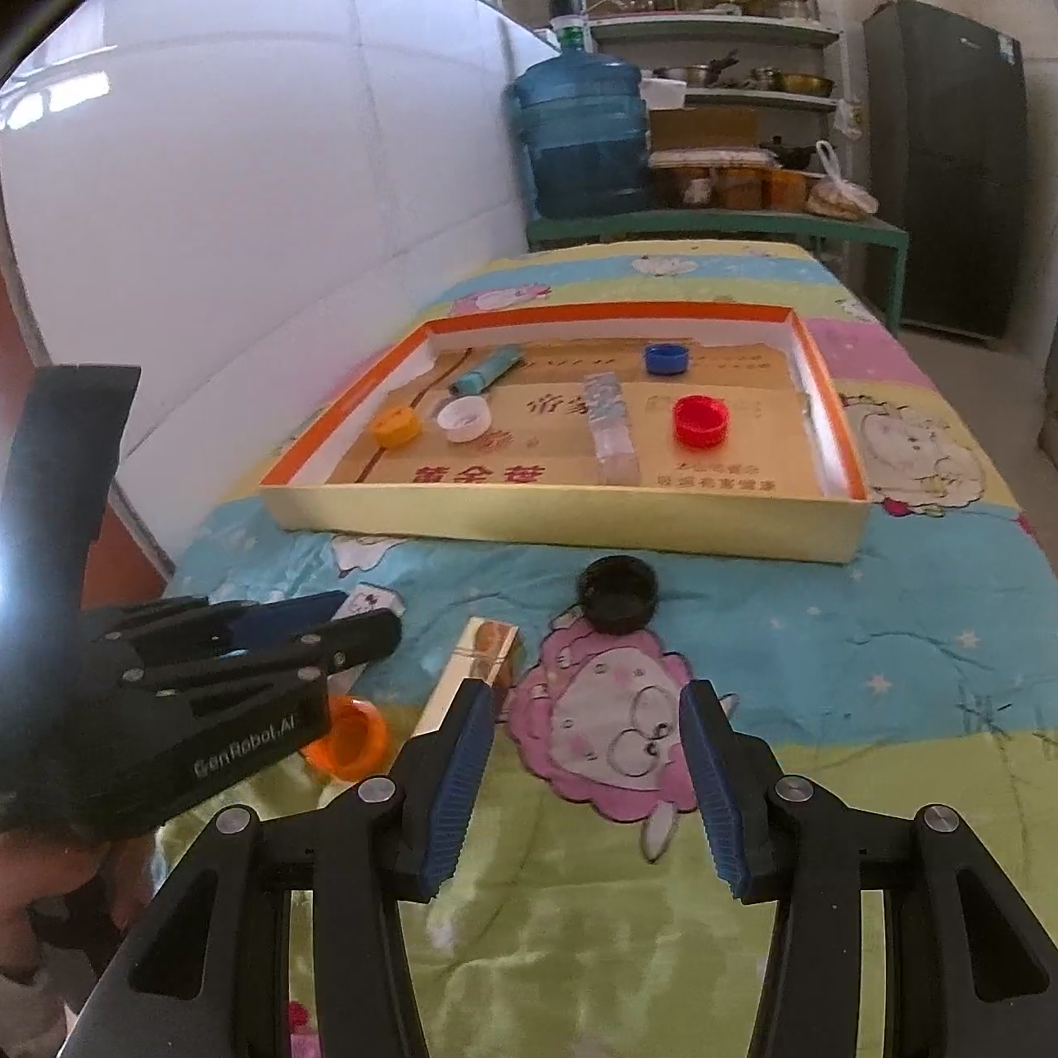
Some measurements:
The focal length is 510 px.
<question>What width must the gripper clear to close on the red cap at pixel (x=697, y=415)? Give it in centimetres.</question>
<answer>3.0 centimetres</answer>
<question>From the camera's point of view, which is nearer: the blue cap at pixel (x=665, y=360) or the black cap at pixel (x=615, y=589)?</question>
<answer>the black cap</answer>
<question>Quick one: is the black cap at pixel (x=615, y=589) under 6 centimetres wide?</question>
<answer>yes</answer>
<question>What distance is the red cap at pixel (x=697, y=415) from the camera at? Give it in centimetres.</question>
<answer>26.3 centimetres</answer>
